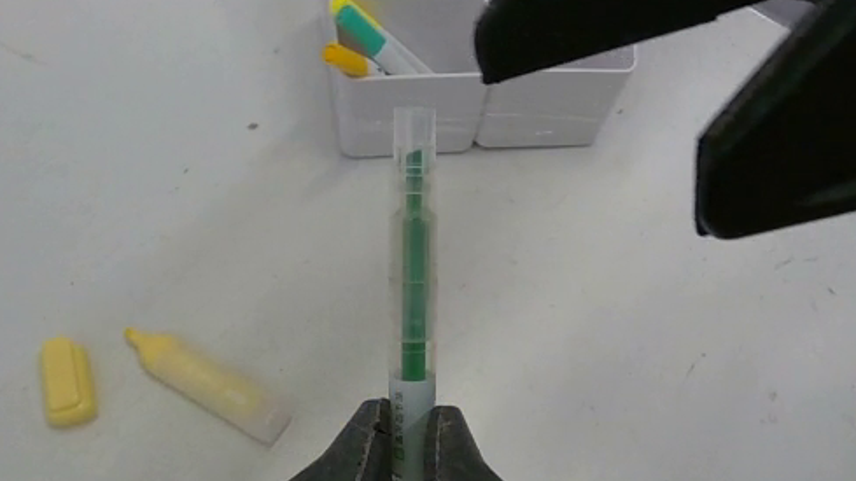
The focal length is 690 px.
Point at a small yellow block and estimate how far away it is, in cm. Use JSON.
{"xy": [63, 362], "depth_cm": 35.4}
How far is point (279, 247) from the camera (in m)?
0.42
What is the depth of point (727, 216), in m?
0.09
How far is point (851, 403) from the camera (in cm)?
42.8
